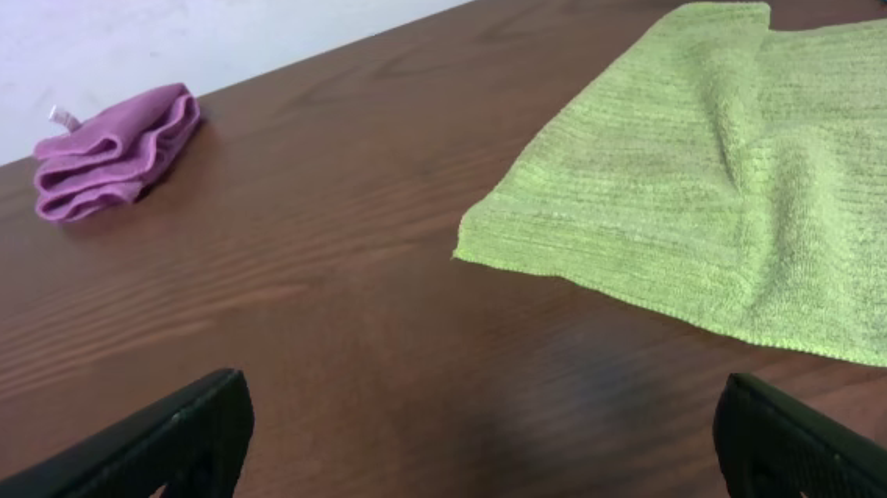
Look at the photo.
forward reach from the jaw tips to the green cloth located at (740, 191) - 205 millimetres
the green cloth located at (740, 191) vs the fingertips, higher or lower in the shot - higher
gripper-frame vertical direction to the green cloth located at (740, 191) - down
